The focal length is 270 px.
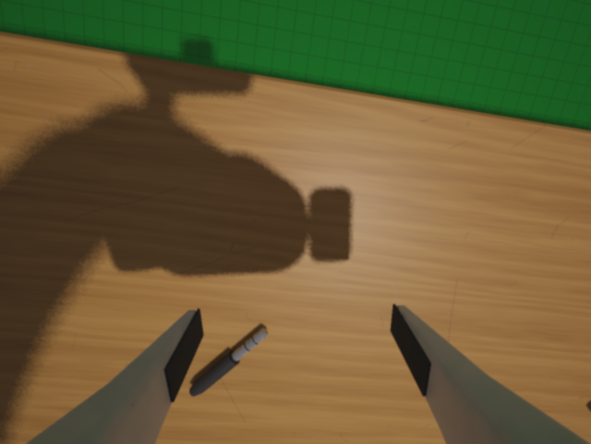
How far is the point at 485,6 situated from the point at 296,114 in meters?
1.088

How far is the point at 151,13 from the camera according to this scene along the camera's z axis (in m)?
0.805

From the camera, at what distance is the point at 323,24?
83.6cm

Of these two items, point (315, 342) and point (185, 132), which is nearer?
point (185, 132)

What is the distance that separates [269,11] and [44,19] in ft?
2.133

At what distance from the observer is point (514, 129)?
164 millimetres

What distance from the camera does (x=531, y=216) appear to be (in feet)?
0.589

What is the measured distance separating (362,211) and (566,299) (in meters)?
0.167

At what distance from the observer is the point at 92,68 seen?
5.67 inches

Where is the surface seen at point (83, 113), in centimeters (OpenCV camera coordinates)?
(-11.5, -5.9, 14.9)

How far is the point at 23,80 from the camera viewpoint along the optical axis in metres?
0.144

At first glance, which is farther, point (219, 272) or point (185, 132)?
point (219, 272)

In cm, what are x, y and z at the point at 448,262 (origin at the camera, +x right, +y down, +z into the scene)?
(10.3, 2.7, 18.5)

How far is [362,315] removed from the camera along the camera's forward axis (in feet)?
0.631

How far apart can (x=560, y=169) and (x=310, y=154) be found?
157mm

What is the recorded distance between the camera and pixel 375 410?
0.215 metres
